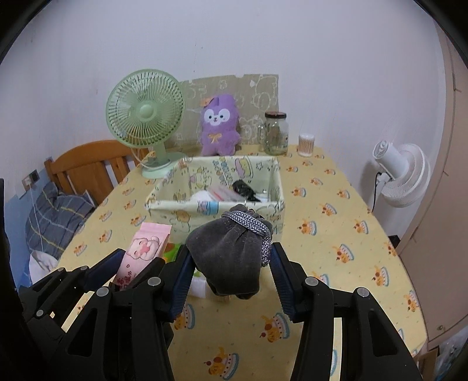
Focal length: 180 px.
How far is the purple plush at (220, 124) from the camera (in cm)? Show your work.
True span ≈ 12.0 cm
Edges: (201, 125), (237, 124)
Span in the image = √((237 − 201)² + (125 − 124)²) = 36 px
Distance from the camera = focal length × true span / span in the image = 180 × 12.0 / 36 = 60.0 cm
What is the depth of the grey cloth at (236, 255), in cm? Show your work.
True span ≈ 4.0 cm
Edges: (202, 273), (263, 242)
Span in the image = √((263 − 202)² + (273 − 242)²) = 68 px
Distance from the camera = focal length × true span / span in the image = 180 × 4.0 / 68 = 10.6 cm
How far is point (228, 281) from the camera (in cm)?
9.2
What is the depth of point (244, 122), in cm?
63.5
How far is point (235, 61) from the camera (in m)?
0.498
